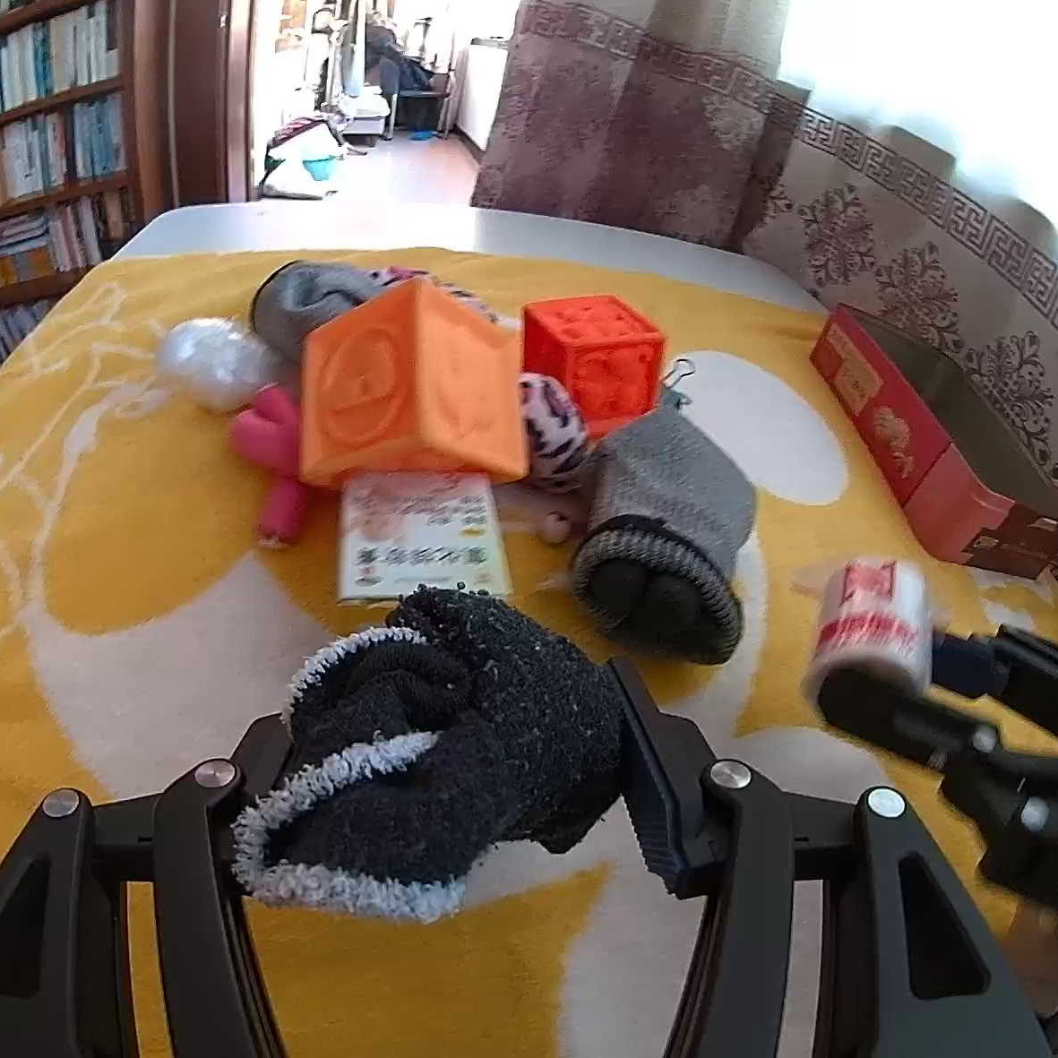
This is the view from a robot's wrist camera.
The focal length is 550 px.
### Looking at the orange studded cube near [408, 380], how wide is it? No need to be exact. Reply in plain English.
Approximately 3 inches.

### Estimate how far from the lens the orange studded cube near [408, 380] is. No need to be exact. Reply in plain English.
Approximately 6 inches.

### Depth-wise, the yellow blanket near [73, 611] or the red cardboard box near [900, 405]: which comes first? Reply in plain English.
The yellow blanket is closer to the camera.

